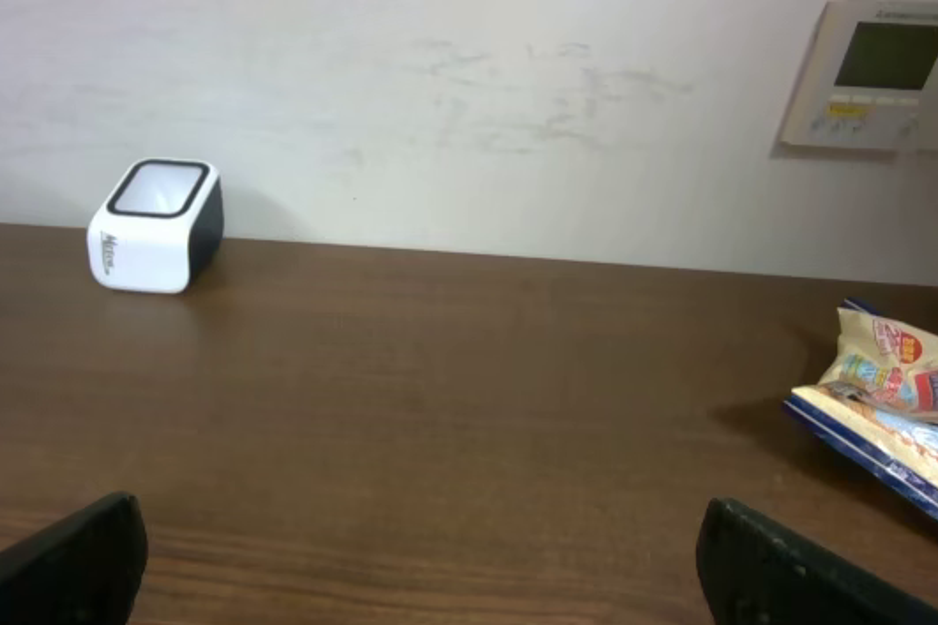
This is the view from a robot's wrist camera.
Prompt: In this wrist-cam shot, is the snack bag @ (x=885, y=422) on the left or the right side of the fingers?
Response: right

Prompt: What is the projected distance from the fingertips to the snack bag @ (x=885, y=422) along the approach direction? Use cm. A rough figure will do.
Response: 20

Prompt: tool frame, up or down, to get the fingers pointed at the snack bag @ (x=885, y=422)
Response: down

